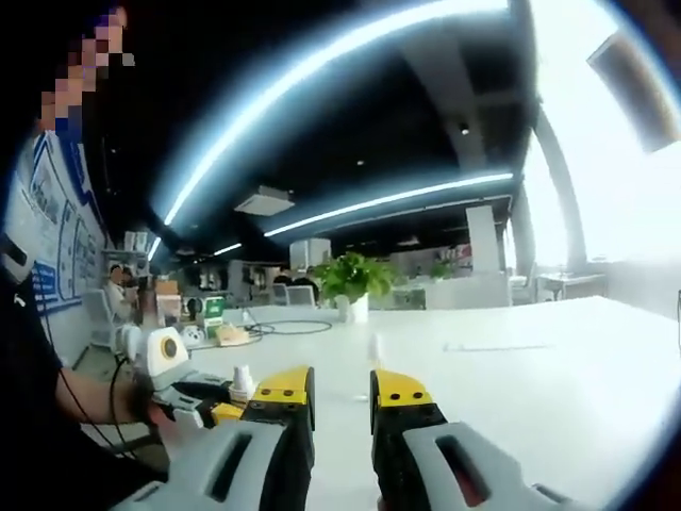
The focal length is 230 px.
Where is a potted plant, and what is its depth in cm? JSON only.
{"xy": [353, 276], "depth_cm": 94.5}
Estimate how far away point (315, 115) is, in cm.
214.1
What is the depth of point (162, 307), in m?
0.77
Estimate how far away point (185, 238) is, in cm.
475.4
